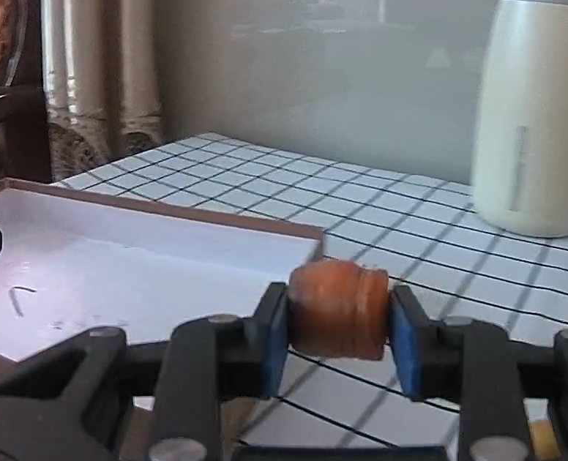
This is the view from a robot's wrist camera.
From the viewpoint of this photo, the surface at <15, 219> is 50.5 centimetres away.
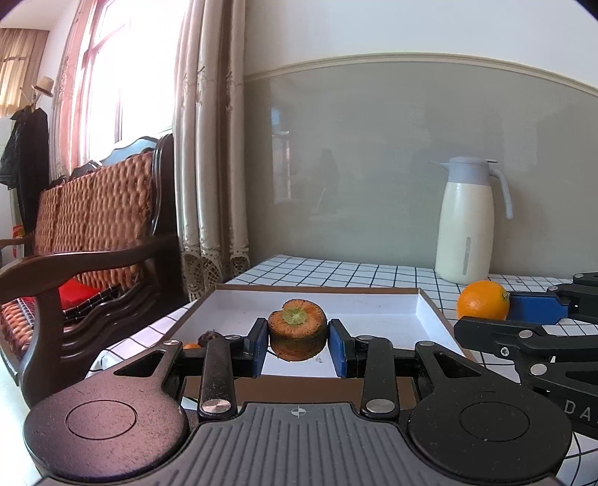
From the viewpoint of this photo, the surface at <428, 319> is 35.9 centimetres away.
